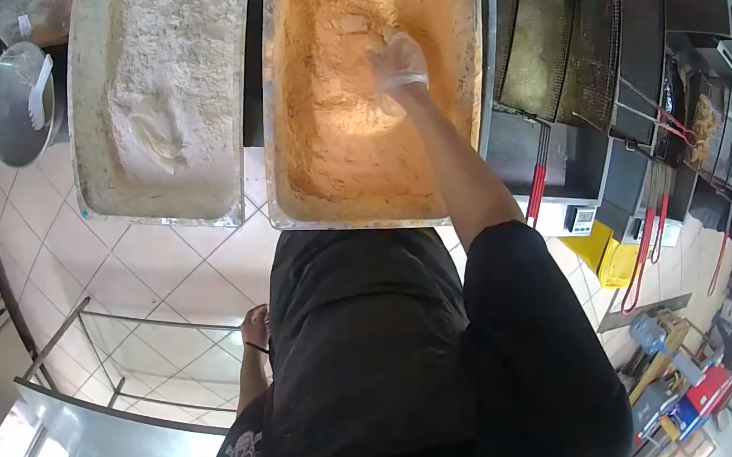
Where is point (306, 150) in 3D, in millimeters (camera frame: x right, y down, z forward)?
(-104, -138, 588)

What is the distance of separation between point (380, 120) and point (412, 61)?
14.4 centimetres

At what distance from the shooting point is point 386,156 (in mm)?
616

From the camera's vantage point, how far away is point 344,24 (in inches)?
19.64

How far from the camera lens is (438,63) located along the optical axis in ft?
1.83

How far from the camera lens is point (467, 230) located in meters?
0.42

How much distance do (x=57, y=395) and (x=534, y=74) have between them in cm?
307.2

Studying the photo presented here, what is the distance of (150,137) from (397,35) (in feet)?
1.43

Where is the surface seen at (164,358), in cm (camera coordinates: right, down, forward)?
(-118.8, 80.1, 169.3)

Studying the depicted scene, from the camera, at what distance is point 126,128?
1.623ft

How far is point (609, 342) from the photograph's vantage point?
2.26 metres

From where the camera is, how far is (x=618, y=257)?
1258mm

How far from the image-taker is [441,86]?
568 mm

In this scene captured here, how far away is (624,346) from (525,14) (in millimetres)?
2854

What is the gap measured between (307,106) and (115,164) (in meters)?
0.39

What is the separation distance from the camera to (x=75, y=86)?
36.7cm

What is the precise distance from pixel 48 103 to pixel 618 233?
55.91 inches

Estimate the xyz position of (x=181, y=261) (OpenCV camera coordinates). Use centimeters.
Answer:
(-89.2, 16.8, 149.7)
